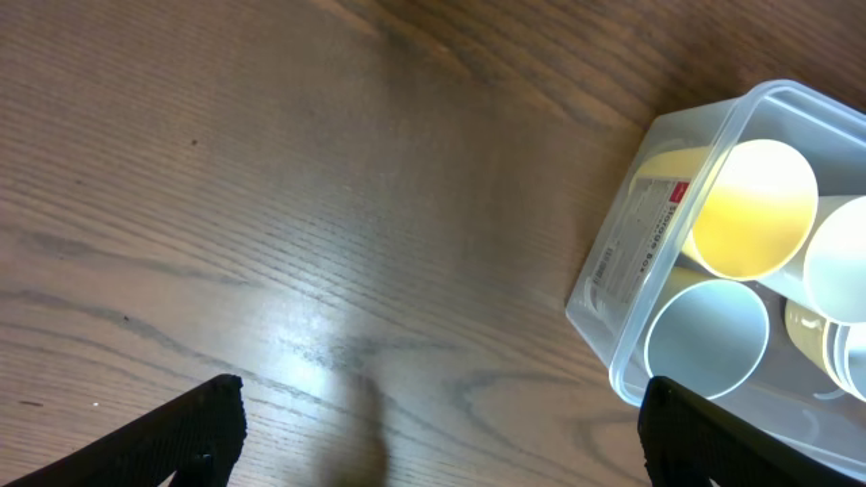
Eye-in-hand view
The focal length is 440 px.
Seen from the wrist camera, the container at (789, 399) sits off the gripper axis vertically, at 21.5 cm down.
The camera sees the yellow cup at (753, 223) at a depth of 25.4 cm.
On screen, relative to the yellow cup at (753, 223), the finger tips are lower.
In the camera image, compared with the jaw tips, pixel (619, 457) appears lower.
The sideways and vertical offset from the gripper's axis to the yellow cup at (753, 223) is 18.6 cm right and 2.9 cm down.
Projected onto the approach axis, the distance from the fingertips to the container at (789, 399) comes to 21.0 cm.
